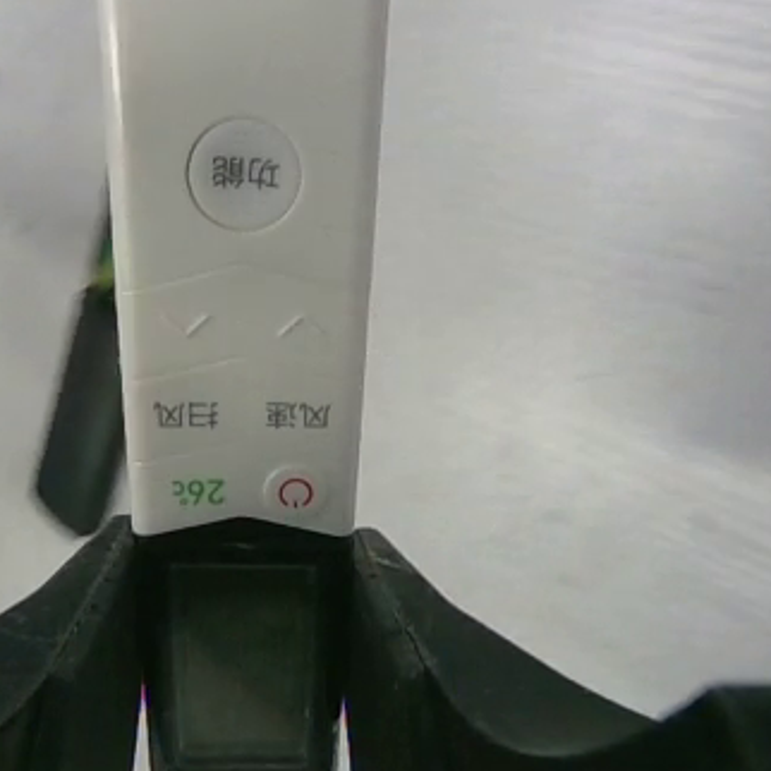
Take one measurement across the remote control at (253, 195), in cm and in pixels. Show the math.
Physical size ≈ 3.0 cm
Endpoints: (111, 195), (374, 195)
Apparent size = 374 - 111 = 263 px
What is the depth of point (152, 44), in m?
0.099
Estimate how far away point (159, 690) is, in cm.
13.5
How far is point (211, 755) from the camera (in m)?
0.137
